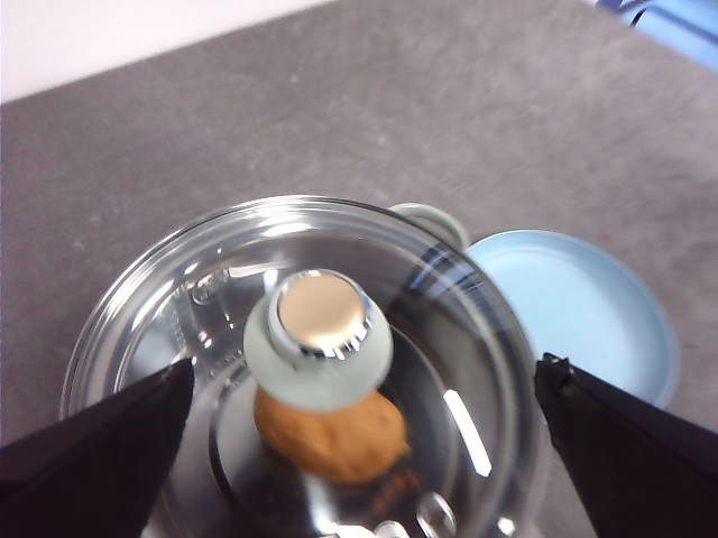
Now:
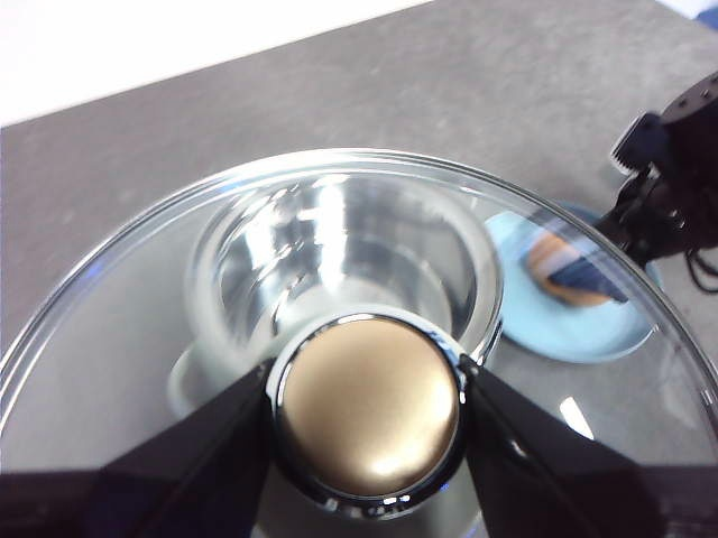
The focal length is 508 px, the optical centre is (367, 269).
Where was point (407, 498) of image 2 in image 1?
moved
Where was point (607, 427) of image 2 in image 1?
hidden
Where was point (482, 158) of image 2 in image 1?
[436, 180]
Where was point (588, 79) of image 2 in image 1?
[529, 82]
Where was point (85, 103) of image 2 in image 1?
out of view
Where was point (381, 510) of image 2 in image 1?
moved
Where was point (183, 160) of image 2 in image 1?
[54, 208]
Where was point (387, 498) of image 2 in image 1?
moved
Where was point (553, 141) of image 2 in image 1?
[508, 155]
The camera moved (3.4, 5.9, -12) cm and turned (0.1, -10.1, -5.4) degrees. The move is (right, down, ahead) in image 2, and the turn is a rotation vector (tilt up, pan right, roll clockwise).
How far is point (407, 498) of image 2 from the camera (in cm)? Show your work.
Same point in image 1: it moved, so can't triangulate
Depth by eye ~ 9.7 cm
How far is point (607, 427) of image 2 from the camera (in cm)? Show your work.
Same point in image 1: hidden, so can't triangulate
Depth by eye ~ 45.8 cm
